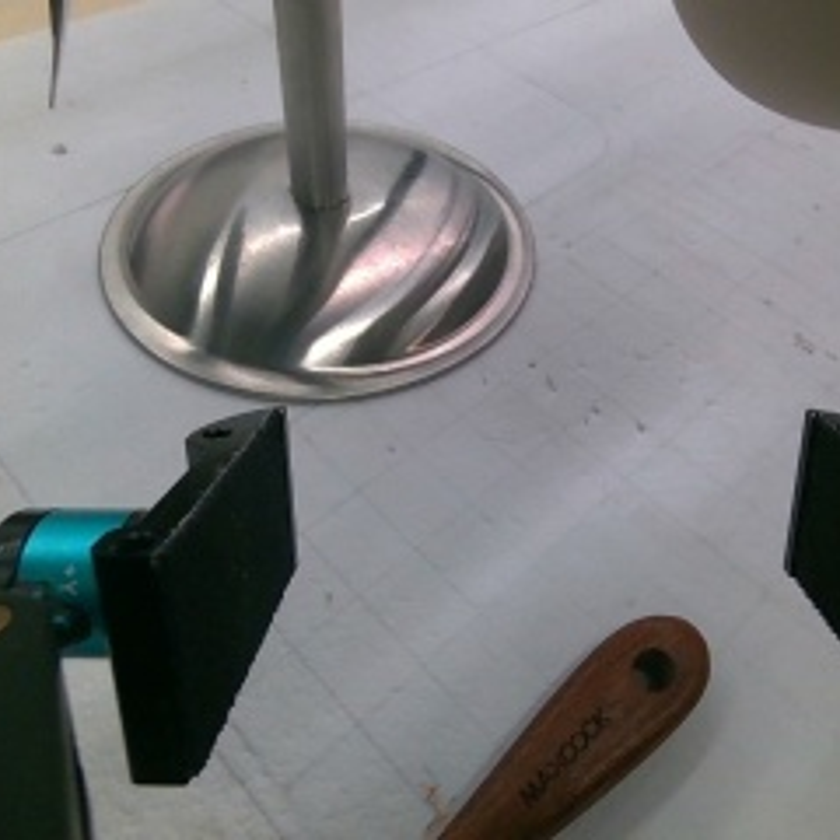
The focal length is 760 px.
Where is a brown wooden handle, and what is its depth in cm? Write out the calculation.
Location: (624, 698)
Endpoints: (543, 707), (614, 779)
Apparent size = sqrt((614 - 543)**2 + (779 - 707)**2) = 101 px
True size ~ 2.0 cm
Distance from the camera = focal length * true size / apparent size = 760 * 2.0 / 101 = 15.0 cm
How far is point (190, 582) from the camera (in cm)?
7.4
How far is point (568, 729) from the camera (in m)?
0.161
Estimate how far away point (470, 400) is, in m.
0.229
